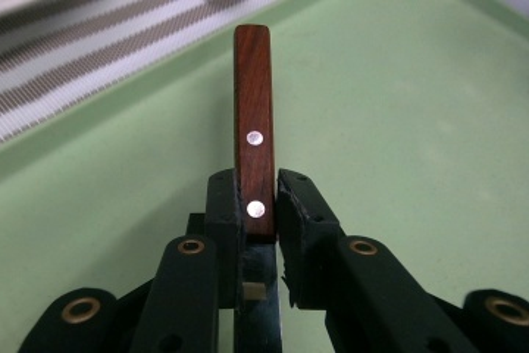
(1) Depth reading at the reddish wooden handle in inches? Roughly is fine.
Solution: 5
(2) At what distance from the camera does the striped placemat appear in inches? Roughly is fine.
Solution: 6
